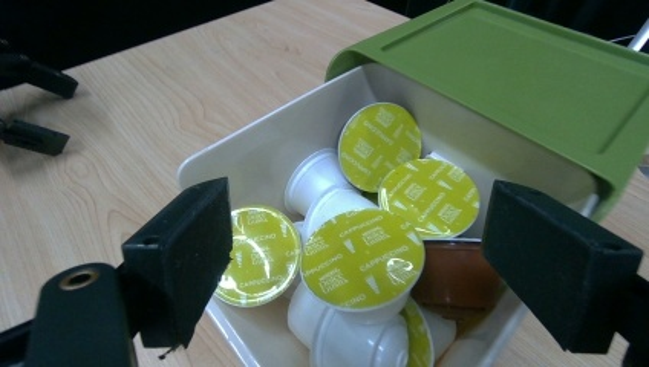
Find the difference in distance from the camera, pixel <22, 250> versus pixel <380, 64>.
58 millimetres behind.
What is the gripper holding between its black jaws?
The gripper is not holding anything, as its jaws are open.
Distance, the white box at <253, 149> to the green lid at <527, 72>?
My estimate is 153 millimetres.
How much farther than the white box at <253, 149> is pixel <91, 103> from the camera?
It's 186 millimetres farther away.
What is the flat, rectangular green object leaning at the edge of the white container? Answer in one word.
Lid
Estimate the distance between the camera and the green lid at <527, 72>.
179 millimetres.
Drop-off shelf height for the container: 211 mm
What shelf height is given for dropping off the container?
The drop-off shelf height is 211 mm.
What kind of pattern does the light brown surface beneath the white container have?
Wood grain
